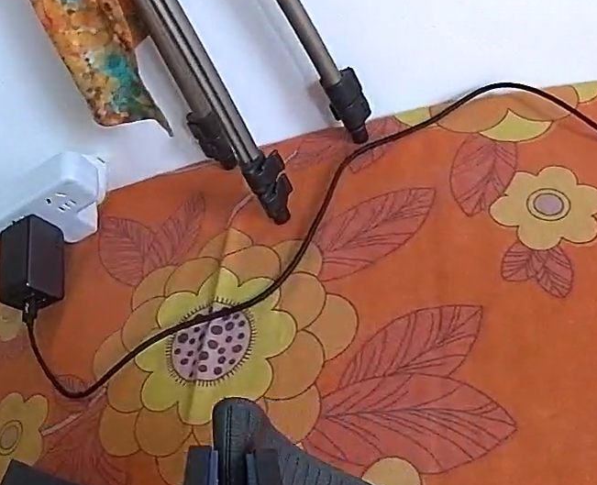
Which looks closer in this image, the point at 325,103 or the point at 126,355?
the point at 126,355

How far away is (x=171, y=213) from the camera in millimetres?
436

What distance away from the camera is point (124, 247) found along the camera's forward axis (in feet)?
1.41

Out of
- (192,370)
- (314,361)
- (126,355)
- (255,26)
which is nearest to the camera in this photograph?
(314,361)

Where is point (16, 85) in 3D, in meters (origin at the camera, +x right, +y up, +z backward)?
(-0.224, 0.136, -0.412)

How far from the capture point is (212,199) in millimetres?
427

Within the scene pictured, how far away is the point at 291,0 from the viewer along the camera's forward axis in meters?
0.33

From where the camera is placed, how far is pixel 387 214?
0.35 metres

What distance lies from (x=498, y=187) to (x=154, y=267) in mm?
240

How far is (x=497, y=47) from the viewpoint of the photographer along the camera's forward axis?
36.9cm

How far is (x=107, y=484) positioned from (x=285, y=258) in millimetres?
174

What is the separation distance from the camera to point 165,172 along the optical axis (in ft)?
1.57

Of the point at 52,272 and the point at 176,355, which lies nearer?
the point at 176,355

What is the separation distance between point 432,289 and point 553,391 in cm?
8.9

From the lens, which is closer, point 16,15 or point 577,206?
point 577,206

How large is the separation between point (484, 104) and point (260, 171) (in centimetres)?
17.6

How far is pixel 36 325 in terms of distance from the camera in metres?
0.41

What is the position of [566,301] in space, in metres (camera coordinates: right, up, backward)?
(0.138, -0.026, -0.266)

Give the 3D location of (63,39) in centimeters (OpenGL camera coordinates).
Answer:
(-15.0, 14.0, -33.8)

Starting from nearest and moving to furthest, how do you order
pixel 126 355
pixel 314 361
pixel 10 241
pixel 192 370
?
pixel 314 361 → pixel 192 370 → pixel 126 355 → pixel 10 241

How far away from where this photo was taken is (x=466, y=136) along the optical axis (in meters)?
0.38

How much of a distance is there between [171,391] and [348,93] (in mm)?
228

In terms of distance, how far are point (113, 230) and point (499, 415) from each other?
33.7 centimetres
